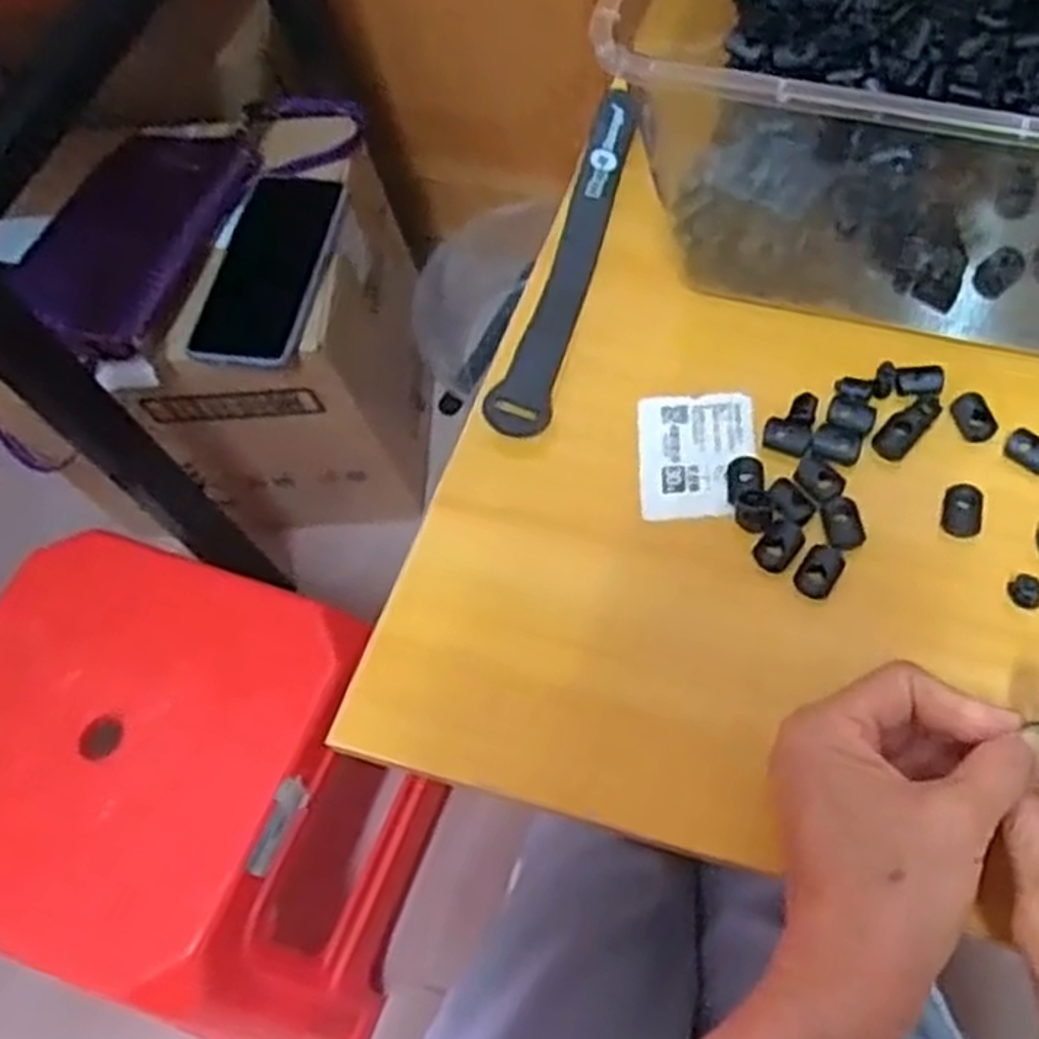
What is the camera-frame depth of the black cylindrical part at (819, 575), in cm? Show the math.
Edge pixels: (834, 546), (805, 597)
Real span across the line of sight ≈ 2.3 cm
Span in the image = sqrt((834 - 805)^2 + (597 - 546)^2) = 59 px
Focal length ≈ 1040 px
Depth = focal length * real span / span in the image = 1040 * 2.3 / 59 = 40.5 cm
